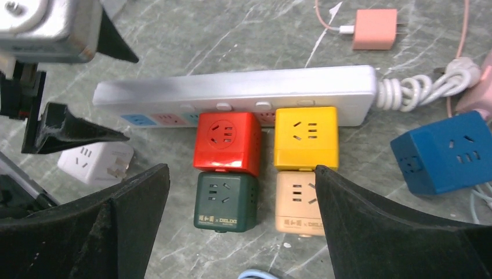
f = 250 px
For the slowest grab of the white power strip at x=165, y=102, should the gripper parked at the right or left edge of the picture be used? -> Right.
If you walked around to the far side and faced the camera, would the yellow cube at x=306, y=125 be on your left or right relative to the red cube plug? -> Left.
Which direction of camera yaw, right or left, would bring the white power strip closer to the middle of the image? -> Left.
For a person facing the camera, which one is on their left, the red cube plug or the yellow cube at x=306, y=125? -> The yellow cube.
